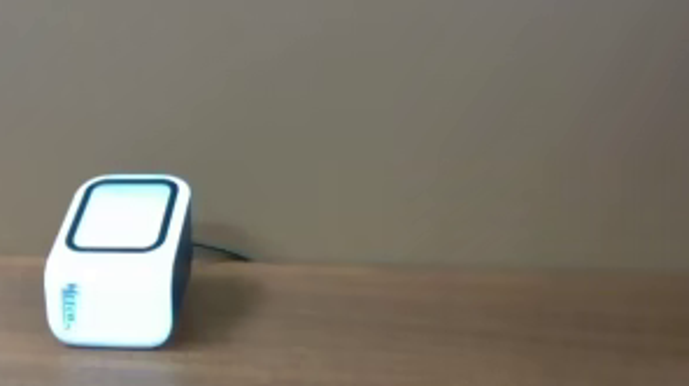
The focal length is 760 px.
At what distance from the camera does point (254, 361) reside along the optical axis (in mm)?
488

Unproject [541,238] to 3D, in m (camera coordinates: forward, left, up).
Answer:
(0.630, -0.154, -0.038)

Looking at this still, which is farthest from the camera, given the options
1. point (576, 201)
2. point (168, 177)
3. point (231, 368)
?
point (576, 201)

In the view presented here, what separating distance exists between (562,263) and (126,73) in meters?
0.381

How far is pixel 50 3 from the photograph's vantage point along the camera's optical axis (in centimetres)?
58.0

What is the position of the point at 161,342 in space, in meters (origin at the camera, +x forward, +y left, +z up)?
(0.498, 0.125, -0.102)

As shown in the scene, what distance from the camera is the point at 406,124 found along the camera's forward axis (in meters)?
0.602

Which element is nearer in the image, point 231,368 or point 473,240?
point 231,368

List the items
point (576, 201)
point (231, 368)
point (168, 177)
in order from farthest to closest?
point (576, 201), point (168, 177), point (231, 368)

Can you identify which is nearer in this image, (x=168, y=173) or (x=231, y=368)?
(x=231, y=368)

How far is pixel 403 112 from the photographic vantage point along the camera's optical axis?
600 mm

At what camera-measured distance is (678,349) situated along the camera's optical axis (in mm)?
516

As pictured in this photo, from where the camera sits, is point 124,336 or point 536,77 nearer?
point 124,336

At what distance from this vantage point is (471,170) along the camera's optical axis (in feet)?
2.013

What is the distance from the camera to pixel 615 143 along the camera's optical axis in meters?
0.602

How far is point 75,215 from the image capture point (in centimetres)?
53.2

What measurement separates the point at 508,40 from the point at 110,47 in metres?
0.300

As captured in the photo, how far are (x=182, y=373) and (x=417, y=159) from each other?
0.834ft

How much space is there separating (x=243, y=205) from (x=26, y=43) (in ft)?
0.714

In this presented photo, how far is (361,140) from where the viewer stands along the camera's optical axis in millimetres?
607

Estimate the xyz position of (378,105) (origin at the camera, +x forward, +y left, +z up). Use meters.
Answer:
(0.598, -0.023, 0.065)

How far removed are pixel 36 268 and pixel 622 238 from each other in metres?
0.483

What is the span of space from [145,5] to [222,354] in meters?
0.274
